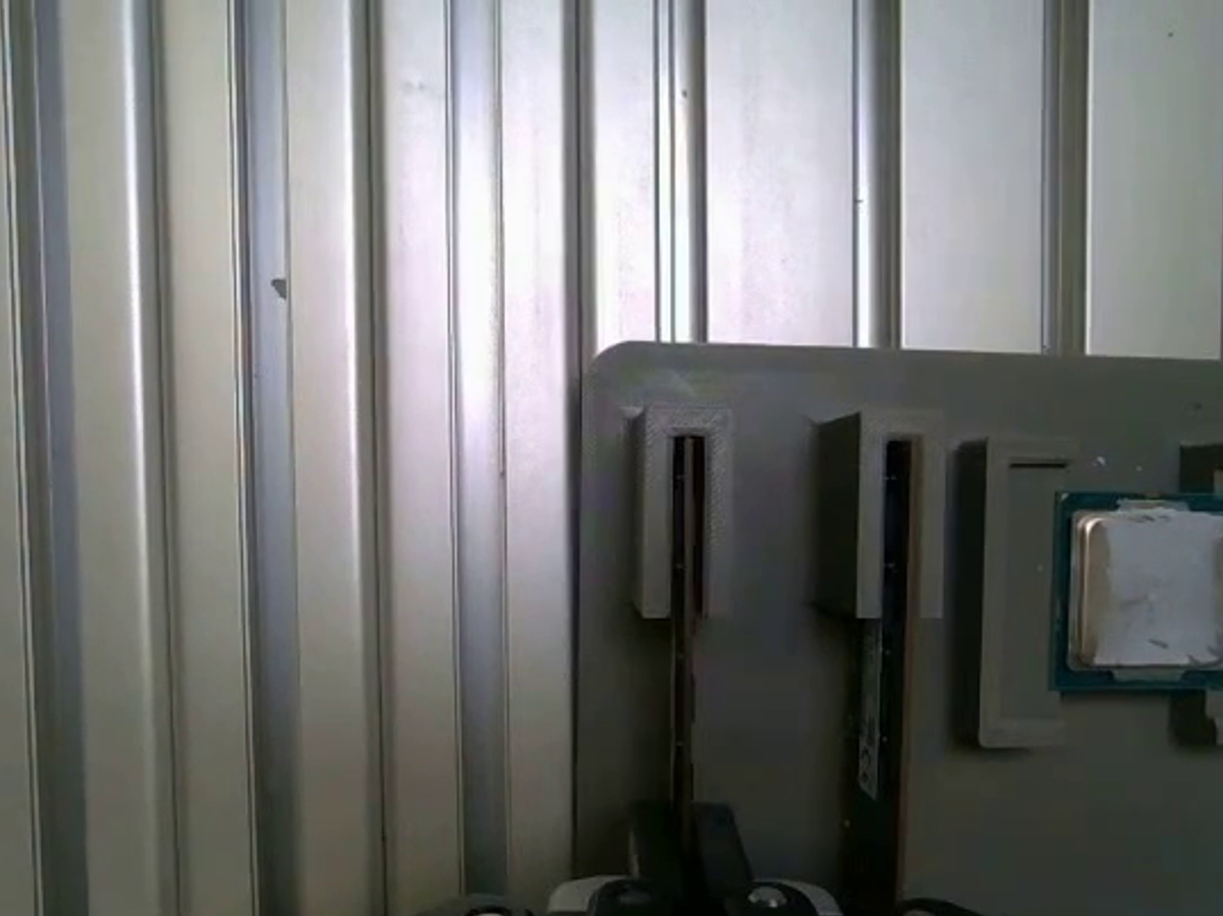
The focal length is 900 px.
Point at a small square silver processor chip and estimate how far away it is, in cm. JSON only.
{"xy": [1149, 562], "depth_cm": 16.3}
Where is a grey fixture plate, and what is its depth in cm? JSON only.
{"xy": [1158, 830], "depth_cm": 17.9}
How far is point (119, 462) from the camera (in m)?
0.17
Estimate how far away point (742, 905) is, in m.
0.11
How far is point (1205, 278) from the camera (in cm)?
18.1
